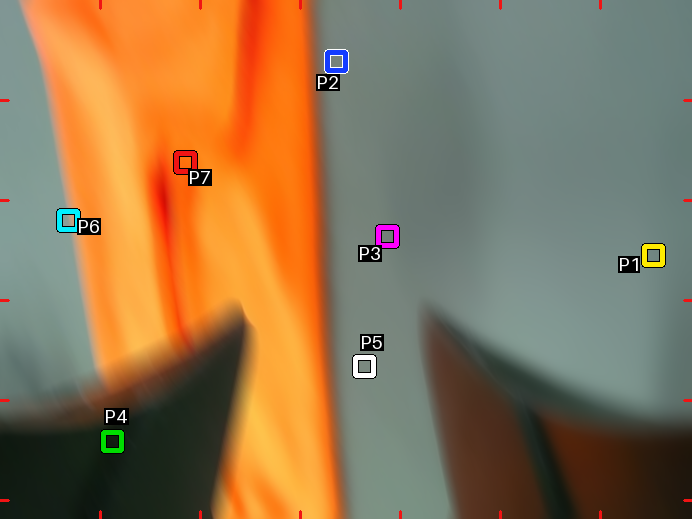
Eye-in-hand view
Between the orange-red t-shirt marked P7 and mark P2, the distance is 0.111 m.
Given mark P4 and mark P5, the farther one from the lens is mark P5.
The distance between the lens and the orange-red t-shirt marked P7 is 0.263 m.
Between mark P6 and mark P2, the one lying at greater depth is mark P6.
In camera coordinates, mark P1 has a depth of 0.202 m.
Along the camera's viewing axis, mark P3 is 0.248 m out.
